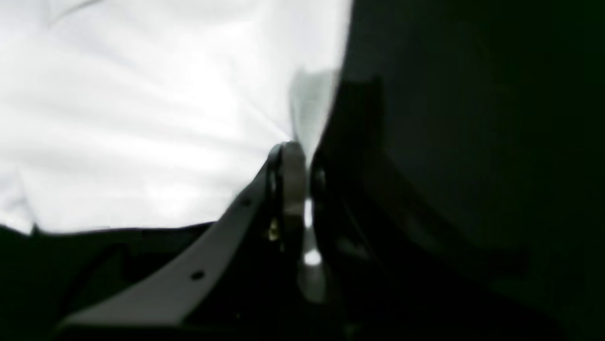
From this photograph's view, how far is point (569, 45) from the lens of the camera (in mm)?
118

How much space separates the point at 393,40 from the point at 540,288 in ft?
0.44

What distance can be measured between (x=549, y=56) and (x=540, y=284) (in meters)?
0.10

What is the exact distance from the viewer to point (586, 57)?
0.12m

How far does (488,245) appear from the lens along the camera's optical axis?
0.414ft

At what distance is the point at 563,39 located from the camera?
0.12 metres

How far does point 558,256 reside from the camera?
0.409ft

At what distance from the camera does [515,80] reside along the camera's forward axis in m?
0.12

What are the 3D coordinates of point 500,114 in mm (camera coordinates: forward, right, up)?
(121, 89, 25)

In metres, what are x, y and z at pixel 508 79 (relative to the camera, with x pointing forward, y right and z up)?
(0.119, 0.092, 0.040)

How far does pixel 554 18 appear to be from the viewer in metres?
0.12

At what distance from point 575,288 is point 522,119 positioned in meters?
0.08

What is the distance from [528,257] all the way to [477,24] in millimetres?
108

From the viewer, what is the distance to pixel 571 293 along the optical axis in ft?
0.41

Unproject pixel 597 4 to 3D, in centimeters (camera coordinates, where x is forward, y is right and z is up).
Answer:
(11.7, 13.1, 7.4)

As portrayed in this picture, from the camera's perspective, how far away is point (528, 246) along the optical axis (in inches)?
4.94
